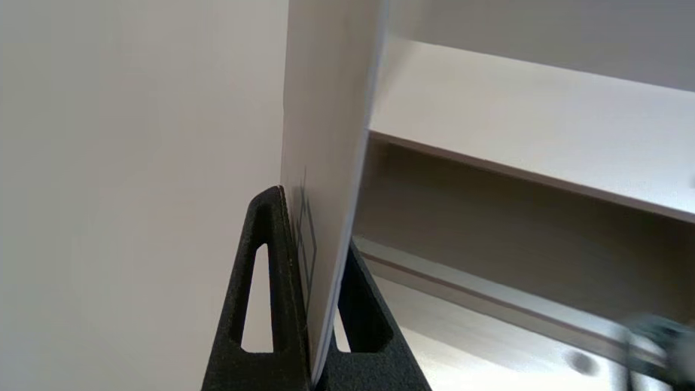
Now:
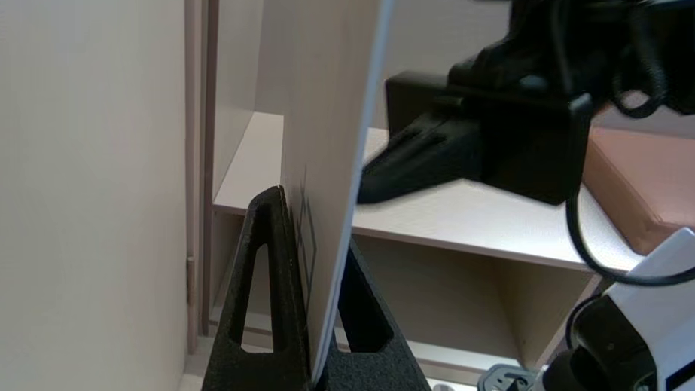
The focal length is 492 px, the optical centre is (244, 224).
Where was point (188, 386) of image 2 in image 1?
hidden
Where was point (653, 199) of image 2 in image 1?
out of view
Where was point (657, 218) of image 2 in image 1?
out of view
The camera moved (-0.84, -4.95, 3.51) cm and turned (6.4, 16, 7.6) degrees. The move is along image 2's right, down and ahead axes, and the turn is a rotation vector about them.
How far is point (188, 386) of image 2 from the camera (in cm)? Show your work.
Same point in image 1: hidden, so can't triangulate
Depth by eye ≈ 109.6 cm
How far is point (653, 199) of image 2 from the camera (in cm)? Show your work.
Same point in image 1: out of view, so can't triangulate
Depth by eye ≈ 98.6 cm
